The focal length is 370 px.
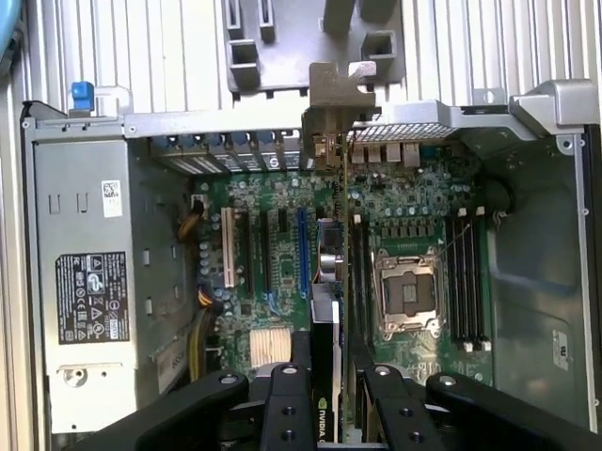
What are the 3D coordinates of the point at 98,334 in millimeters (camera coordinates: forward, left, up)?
(264, 145, -76)

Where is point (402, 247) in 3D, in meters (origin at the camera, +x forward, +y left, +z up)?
(0.412, -0.111, -0.020)

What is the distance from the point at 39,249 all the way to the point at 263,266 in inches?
8.08

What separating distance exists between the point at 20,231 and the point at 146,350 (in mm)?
249

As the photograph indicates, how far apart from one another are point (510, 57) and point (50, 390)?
22.04 inches

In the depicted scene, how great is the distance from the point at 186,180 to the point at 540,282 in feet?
1.169

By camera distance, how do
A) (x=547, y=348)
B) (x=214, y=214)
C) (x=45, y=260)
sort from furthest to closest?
(x=214, y=214), (x=547, y=348), (x=45, y=260)

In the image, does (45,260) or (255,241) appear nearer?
(45,260)

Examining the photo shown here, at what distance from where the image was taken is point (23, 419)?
40.9 cm

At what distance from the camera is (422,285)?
41.1 cm

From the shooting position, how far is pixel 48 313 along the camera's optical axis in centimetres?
26.2

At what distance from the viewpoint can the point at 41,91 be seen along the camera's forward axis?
0.417 m

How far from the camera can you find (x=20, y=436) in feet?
1.346

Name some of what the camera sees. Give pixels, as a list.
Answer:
- silver bracket (340, 89)

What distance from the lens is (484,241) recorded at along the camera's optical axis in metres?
0.415

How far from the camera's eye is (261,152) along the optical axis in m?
0.317

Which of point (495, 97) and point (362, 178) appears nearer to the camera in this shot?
point (495, 97)

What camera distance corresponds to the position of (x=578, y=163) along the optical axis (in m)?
0.265
